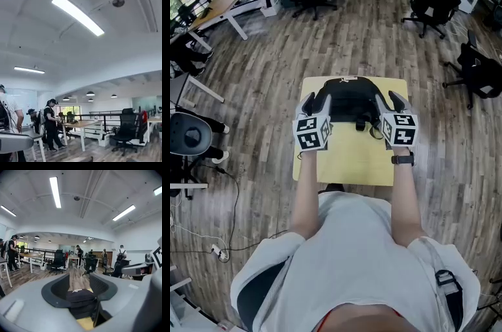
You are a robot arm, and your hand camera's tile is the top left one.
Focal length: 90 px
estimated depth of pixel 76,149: 236.8 centimetres
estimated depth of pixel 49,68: 546.6 centimetres
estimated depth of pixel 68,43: 385.0 centimetres
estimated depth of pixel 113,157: 157.0 centimetres
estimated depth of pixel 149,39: 243.4 centimetres
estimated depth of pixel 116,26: 279.3 centimetres
